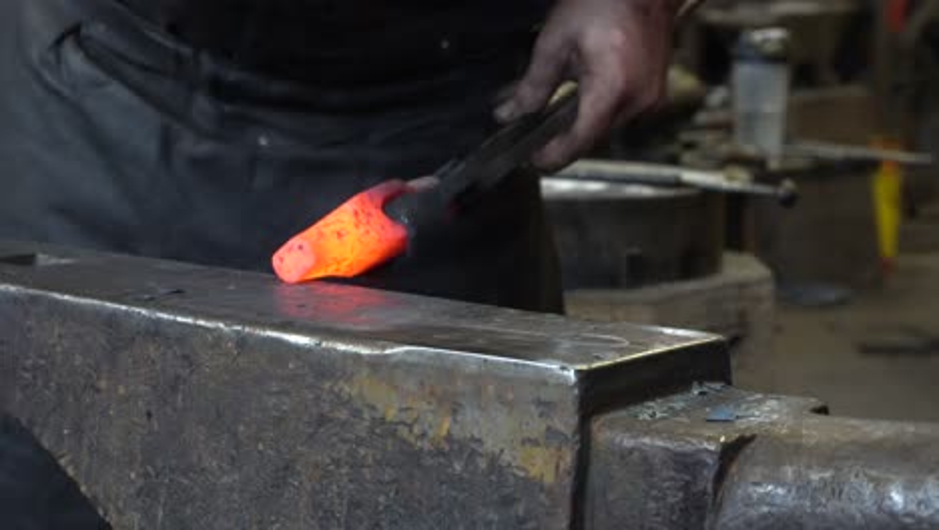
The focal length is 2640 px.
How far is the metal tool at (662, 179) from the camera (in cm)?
422.5
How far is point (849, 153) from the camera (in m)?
6.292
